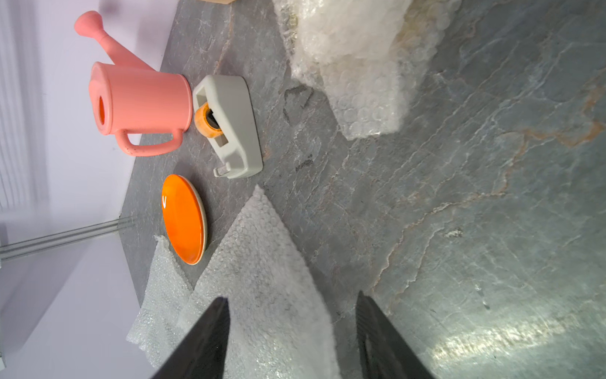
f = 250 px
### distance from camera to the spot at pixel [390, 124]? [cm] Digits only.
16.7

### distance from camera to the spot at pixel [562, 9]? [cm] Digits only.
13.6

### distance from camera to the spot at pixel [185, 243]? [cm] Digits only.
43.8

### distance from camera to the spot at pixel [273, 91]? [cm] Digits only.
27.1

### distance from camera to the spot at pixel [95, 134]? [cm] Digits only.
53.0

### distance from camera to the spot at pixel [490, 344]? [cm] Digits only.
18.5

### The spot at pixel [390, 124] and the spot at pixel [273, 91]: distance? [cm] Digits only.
15.1

